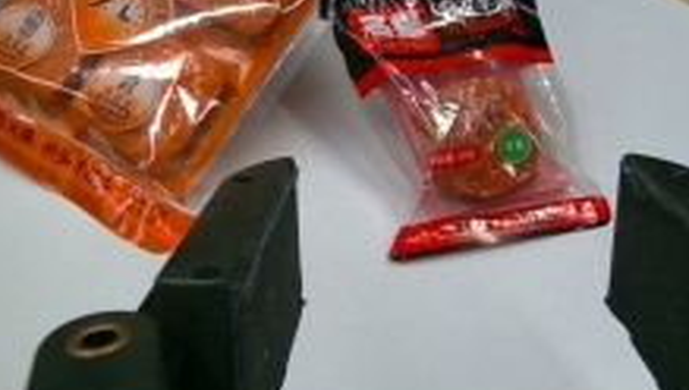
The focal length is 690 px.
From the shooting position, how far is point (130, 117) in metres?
0.33

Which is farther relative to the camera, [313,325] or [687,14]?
[687,14]

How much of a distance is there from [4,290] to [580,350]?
236 mm

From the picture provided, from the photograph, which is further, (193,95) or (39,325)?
(193,95)

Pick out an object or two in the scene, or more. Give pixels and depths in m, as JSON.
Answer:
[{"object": "orange snack bag", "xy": [133, 20], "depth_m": 0.341}, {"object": "small red packet", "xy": [467, 108], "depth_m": 0.318}]

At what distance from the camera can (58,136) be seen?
0.34 meters

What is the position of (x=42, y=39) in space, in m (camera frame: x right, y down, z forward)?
(-0.149, -0.077, 0.347)

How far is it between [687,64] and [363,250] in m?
0.26

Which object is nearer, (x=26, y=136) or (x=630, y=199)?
(x=630, y=199)

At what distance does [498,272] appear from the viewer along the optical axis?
0.30 meters

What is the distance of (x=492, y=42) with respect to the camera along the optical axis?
0.33 meters

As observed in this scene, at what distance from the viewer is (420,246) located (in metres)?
0.30

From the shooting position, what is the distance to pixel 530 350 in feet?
0.88

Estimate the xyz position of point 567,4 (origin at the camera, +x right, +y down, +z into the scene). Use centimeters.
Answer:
(15.8, -13.4, 46.4)

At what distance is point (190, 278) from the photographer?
0.238ft

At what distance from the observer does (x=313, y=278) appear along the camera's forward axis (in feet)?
0.97

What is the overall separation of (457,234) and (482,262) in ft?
0.06

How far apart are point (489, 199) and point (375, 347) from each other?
8.9 cm
